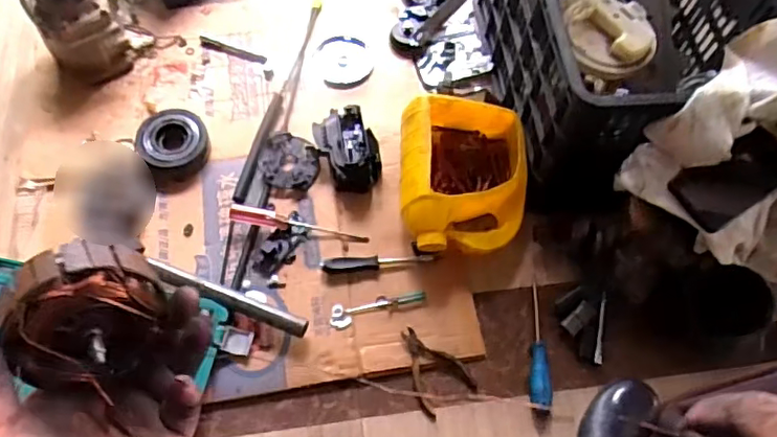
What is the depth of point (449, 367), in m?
0.787
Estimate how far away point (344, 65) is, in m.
1.005
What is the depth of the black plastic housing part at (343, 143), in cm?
89.6
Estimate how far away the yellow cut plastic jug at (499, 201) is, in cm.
85.8
